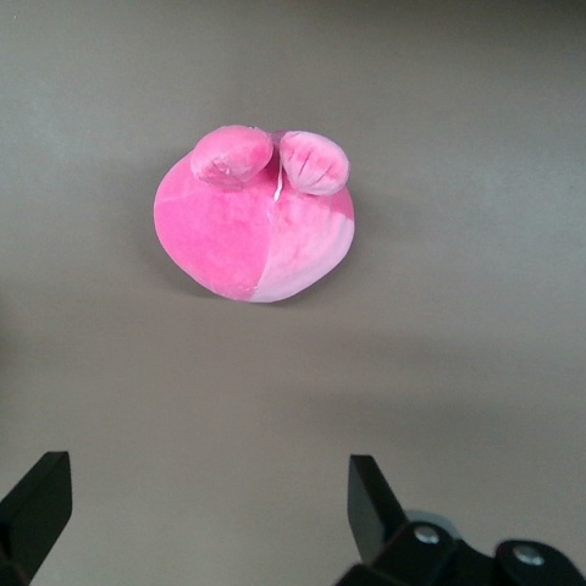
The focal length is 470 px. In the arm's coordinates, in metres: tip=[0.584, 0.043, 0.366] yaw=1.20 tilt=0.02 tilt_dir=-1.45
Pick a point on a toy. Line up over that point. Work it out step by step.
Toy: pixel (255, 210)
Going straight down, the gripper lands at: (240, 306)
Error right in the picture ≈ 0.018 m
Error up in the picture ≈ 0.098 m
Picture right, in the arm's axes = (cos(yaw), sin(yaw)) = (cos(1.20), sin(1.20)) = (0.362, 0.932)
Picture up, in the arm's axes = (-sin(yaw), cos(yaw)) = (-0.932, 0.362)
Move = error right * picture right + error up * picture up = 0.018 * (0.362, 0.932) + 0.098 * (-0.932, 0.362) = (-0.085, 0.052) m
Target = tip + move = (0.584, 0.043) + (-0.085, 0.052) = (0.499, 0.095) m
Length of the move = sqrt((-0.085)^2 + 0.052^2) = 0.100 m
Already lined up (within 0.02 m)? 0.100 >= 0.02, so no
